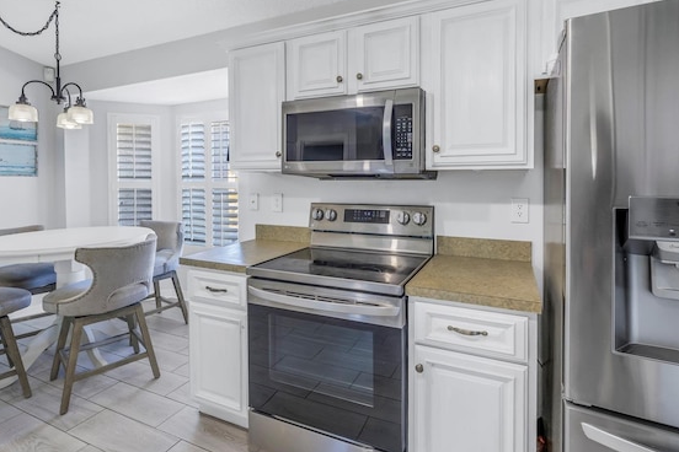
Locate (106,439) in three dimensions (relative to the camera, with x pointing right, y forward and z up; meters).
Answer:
(-1.18, 2.01, -1.09)

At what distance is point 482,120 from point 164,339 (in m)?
2.97

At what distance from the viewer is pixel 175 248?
3.63 m

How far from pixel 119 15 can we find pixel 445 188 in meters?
2.73

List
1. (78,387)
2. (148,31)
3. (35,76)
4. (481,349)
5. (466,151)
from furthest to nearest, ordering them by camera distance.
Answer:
(35,76) → (148,31) → (78,387) → (466,151) → (481,349)

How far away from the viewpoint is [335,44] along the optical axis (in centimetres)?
192

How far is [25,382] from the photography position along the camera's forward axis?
7.82ft

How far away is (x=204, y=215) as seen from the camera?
4165mm

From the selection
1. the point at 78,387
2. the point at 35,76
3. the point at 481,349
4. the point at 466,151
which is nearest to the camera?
the point at 481,349

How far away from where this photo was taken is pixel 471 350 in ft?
4.59

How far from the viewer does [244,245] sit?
241 cm

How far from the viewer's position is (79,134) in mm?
4053

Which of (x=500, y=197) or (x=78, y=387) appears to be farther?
(x=78, y=387)

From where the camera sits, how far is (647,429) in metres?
0.99

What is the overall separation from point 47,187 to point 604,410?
194 inches

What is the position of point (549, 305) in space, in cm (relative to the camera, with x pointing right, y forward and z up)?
(92, 163, -35)

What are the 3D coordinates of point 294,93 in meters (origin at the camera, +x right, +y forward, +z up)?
(-0.24, 2.05, 0.72)

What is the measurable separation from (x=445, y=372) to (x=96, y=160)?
4297 mm

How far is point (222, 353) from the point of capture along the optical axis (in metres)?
1.98

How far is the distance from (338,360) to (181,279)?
3.05 meters

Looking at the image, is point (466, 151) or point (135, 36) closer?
point (466, 151)

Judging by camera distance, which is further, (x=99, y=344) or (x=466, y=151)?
(x=99, y=344)

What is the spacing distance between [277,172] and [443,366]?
4.73 ft
